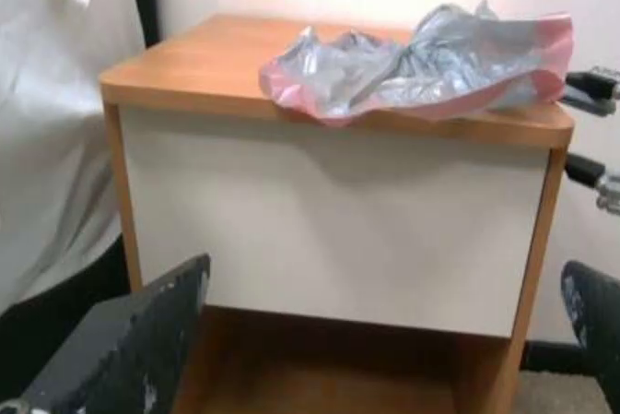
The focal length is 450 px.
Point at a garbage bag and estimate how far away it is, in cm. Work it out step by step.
Location: (466, 63)
Edges: (263, 90), (572, 41)
Apparent size = √((572 − 263)² + (90 − 41)²) = 313 px
Physical size ≈ 23.8 cm
Depth = focal length × physical size ÷ apparent size = 450 × 23.8 ÷ 313 = 34.2 cm
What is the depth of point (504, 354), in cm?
45.8
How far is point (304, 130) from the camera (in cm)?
36.4
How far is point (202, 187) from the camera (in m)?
0.392
